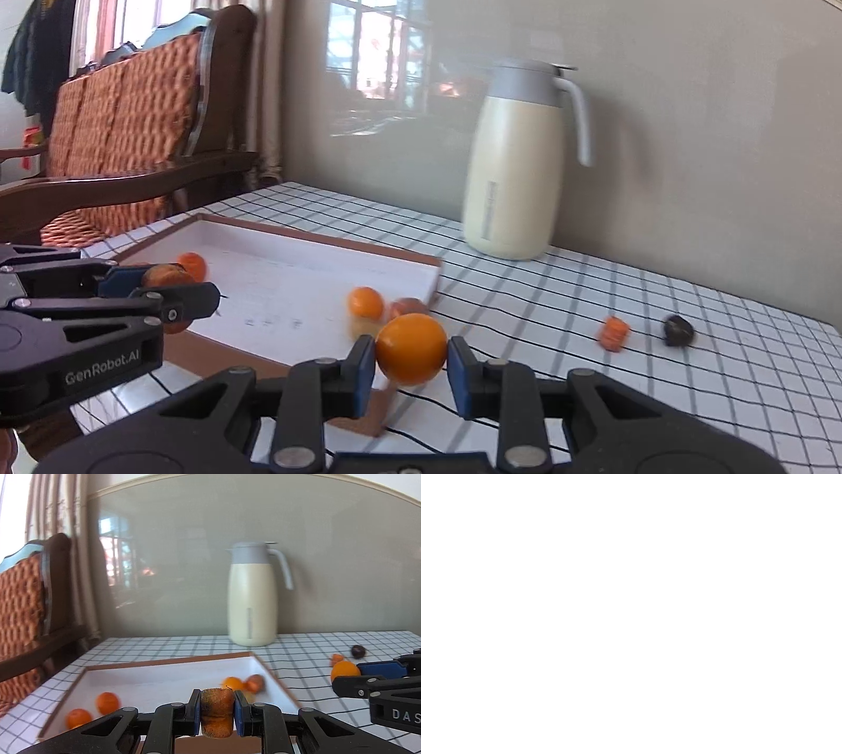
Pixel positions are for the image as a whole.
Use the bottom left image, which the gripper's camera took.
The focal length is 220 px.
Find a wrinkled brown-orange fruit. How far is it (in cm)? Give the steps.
Position in the image: (217, 712)
Edge pixels: (217, 738), (217, 687)
Span in pixels = 738 - 687 = 51 px
Physical span ≈ 2.9 cm
Distance = focal length · physical span / span in pixels = 220 · 2.9 / 51 = 12.5 cm
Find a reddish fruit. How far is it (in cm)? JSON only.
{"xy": [256, 682], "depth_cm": 35.3}
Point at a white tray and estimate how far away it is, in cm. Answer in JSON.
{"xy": [165, 663], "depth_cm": 40.2}
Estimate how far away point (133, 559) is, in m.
0.67
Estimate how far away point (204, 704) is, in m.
0.12
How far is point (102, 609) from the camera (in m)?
0.73
